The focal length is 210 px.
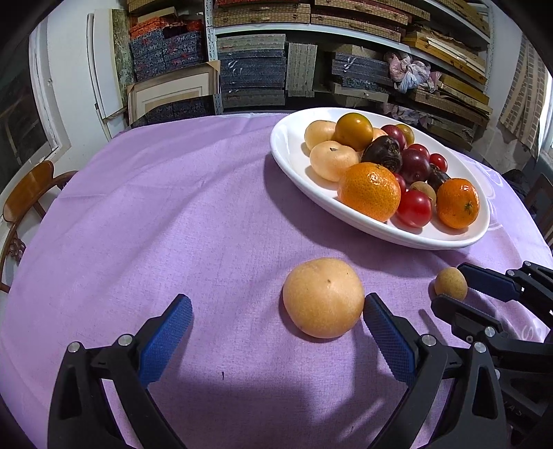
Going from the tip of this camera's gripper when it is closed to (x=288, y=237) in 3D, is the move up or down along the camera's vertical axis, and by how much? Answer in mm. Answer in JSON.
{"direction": "up", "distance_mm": 32}

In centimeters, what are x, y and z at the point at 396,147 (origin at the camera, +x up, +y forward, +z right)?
(8.1, 16.3, 11.0)

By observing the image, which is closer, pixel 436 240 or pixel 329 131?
pixel 436 240

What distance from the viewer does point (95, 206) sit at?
0.184 metres

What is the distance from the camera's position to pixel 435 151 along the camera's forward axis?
22.9 centimetres

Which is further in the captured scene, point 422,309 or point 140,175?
point 140,175

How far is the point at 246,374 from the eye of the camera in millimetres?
98

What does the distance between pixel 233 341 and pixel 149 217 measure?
135 mm

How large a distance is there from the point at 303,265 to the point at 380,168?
91mm

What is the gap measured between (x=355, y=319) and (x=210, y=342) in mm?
83

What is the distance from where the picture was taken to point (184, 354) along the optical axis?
102mm

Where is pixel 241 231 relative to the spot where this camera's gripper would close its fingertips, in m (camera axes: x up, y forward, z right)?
(0.037, 0.030, -0.027)

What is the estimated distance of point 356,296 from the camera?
103 mm

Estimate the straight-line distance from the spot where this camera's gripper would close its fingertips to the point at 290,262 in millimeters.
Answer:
23

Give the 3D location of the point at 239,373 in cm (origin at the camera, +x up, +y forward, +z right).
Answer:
(-7.7, 9.8, -2.1)

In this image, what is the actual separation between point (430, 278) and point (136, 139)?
491mm

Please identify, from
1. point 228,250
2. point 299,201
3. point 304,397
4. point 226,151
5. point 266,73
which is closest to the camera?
point 304,397

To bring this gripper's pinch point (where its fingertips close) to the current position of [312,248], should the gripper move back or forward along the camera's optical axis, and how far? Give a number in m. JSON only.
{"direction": "forward", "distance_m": 0.021}

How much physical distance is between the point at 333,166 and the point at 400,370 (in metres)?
0.158

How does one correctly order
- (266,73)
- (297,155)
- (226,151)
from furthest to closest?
(266,73) > (226,151) > (297,155)

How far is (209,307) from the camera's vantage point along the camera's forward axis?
4.81 inches

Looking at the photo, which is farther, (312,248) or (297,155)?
(297,155)

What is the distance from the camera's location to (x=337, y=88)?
100.6 centimetres

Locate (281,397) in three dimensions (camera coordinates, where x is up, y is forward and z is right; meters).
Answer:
(-0.087, 0.089, 0.002)

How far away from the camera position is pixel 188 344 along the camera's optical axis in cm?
10.6

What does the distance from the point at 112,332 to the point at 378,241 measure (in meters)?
0.211

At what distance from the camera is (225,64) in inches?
36.70
